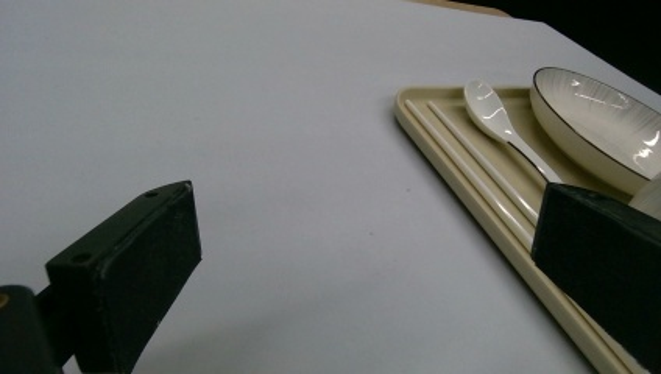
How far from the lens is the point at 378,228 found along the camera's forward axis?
0.180 m

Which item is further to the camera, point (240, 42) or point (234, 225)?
point (240, 42)

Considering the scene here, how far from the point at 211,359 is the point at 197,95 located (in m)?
0.155

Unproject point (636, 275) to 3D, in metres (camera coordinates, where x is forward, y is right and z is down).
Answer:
(0.064, 0.058, 0.017)

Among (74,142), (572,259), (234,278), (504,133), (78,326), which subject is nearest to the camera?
(78,326)

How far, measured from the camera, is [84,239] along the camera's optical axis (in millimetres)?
61

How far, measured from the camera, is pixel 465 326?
156 mm

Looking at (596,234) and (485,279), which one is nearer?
(596,234)

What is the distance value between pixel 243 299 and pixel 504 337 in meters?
0.121

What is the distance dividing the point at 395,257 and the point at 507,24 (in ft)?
1.800

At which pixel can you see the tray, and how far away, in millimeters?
(459,187), 208 millimeters

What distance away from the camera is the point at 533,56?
1.547 ft

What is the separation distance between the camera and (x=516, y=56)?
0.452 m

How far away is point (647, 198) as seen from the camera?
18.8cm

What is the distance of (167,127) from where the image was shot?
18.4cm

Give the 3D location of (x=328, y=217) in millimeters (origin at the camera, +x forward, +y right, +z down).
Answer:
(175, -1, 16)

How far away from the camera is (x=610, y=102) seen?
35.4cm

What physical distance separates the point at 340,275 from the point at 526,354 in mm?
93
